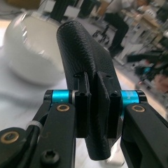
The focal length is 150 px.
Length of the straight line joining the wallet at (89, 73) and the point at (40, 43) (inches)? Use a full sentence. The estimated distance from the point at (40, 43) to the wallet at (89, 73) is 7.8 inches.
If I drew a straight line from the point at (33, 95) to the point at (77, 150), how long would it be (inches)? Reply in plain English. Straight-line distance, the point at (33, 95) to the point at (77, 150): 4.6 inches.
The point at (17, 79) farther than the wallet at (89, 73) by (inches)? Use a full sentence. Relative to the wallet at (89, 73), the point at (17, 79) is further back by 6.1 inches.
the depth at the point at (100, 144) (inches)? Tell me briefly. The scene depth at the point at (100, 144) is 4.3 inches.
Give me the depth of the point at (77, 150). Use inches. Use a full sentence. The point at (77, 150) appears at a camera distance of 9.5 inches.
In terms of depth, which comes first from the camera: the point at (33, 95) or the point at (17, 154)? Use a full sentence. Of the point at (33, 95) and the point at (17, 154), the shallower in depth is the point at (17, 154).
